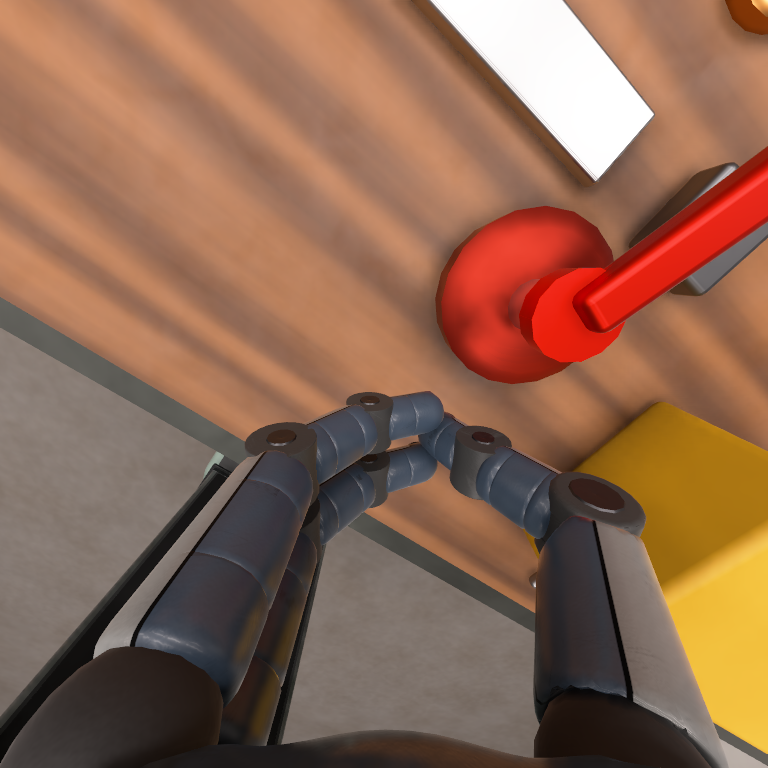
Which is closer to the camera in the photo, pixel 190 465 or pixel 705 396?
pixel 705 396

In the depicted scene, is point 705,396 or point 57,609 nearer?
point 705,396

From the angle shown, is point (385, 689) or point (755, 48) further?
point (385, 689)

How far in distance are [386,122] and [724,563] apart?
0.839 feet

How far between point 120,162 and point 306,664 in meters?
2.405

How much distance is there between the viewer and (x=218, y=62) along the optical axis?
0.459 ft

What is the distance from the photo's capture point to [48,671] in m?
0.466

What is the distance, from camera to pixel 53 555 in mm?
1457

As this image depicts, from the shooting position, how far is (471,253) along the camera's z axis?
0.145 metres

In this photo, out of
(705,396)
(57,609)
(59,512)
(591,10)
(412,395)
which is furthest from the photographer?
(57,609)

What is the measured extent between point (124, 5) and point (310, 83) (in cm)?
8.6

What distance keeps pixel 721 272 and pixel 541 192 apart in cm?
9.9

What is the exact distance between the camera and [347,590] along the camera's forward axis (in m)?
1.519

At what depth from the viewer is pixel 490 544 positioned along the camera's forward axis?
0.247 metres

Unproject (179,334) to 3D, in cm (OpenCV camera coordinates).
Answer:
(-12.8, -3.1, 18.7)

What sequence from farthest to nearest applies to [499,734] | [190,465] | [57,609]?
[499,734] → [57,609] → [190,465]

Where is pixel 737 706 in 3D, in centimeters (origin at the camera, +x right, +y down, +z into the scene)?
(20.0, 18.2, 16.8)

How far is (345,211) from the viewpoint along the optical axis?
0.161 m

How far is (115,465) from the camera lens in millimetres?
1258

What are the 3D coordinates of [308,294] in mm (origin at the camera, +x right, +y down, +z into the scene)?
(-45, -53, 177)

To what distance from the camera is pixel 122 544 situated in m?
1.424

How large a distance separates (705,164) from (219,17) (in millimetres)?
244

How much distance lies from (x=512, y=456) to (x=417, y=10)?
0.638 ft
